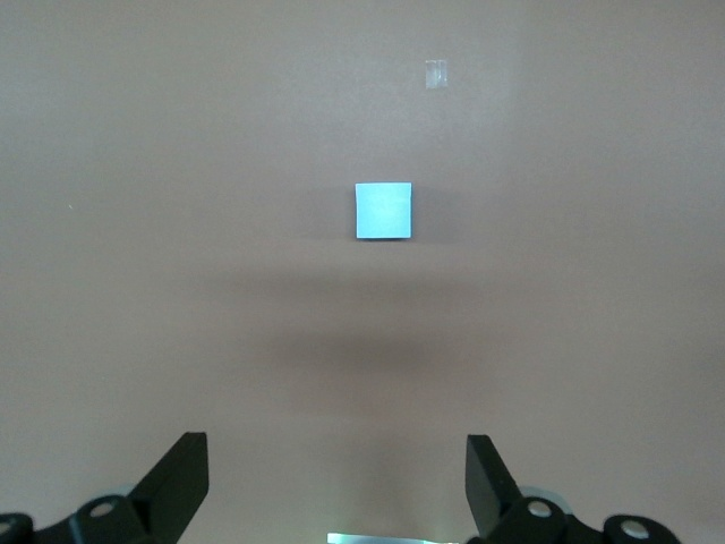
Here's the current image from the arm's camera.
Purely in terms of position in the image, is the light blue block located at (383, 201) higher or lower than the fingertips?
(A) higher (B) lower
A
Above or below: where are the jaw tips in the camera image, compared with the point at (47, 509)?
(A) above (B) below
A
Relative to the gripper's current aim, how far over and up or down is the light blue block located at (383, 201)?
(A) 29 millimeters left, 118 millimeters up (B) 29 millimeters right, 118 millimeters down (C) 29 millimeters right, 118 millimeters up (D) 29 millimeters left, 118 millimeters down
C
